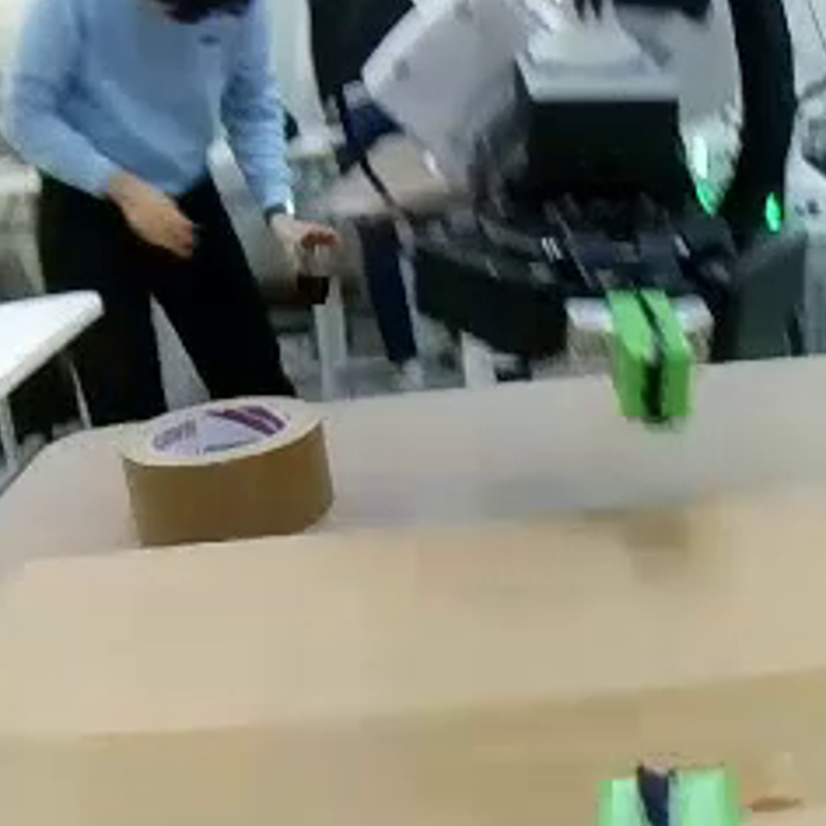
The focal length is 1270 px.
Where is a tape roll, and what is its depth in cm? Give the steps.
Position in the image: (229, 470)
Edges: (126, 482), (328, 460)
Apparent size = √((328 − 126)² + (482 − 460)²) = 203 px
Real size ≈ 10.7 cm
Depth = focal length × real size ÷ apparent size = 1270 × 10.7 ÷ 203 = 66.9 cm
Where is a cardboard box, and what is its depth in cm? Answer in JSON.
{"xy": [246, 796], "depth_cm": 24.9}
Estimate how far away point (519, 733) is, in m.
0.264
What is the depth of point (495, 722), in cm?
26.9
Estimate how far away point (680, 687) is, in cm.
27.7
